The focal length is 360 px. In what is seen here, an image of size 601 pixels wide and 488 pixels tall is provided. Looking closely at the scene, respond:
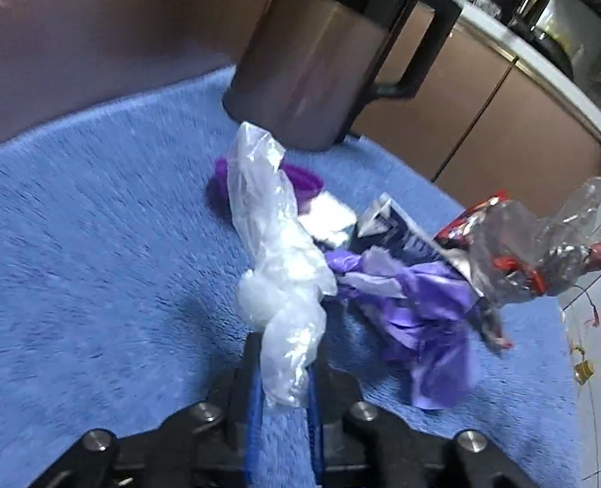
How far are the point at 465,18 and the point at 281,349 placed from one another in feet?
3.485

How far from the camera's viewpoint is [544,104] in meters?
0.804

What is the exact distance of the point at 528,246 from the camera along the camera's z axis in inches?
6.48

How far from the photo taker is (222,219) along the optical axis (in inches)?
9.86

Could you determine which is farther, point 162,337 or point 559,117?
point 559,117

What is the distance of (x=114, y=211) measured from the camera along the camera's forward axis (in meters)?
0.212

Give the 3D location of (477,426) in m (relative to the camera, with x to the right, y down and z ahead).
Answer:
(0.130, 0.132, 0.210)

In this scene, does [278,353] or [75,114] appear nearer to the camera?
[278,353]

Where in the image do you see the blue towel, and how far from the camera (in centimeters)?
(30, 265), 15.7 centimeters

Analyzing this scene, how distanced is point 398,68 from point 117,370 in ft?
3.458

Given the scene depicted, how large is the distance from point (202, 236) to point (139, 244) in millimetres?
44

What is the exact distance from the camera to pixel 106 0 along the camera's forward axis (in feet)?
0.693

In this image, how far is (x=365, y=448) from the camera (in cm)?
6.8

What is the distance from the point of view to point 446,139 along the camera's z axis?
0.991 meters

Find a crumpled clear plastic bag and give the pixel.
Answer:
(276,254)

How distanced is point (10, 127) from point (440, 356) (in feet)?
1.182

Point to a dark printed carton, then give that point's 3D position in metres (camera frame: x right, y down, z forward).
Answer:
(398, 231), at (0.077, -0.010, 0.275)

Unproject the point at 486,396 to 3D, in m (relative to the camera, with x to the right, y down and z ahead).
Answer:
(0.148, 0.119, 0.235)

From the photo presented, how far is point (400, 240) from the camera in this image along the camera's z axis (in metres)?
0.278

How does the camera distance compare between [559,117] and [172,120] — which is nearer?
[172,120]
